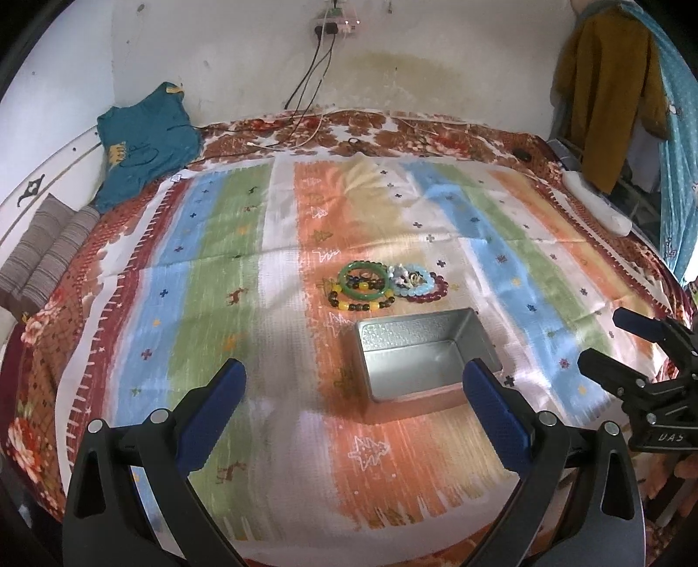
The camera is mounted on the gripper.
how far away is the teal garment near <144, 144> from the camera in this shot
(in centimeters) Digits only.
=> 59.5
What depth does the camera see the striped cloth near <209, 271> at in centimeters? Digits only.
=> 38.1
What distance separates pixel <230, 286> from the camera in centimeters? Digits only.
=> 36.5
What is the distance between the camera and pixel <310, 261> in centimeters? Digits only.
=> 41.0
Next: pixel <330, 57> or pixel <233, 442>, which is closer to the camera?
=> pixel <233, 442>
Which has more distance from the camera: pixel <531, 231> or pixel <156, 415>?
=> pixel <531, 231>
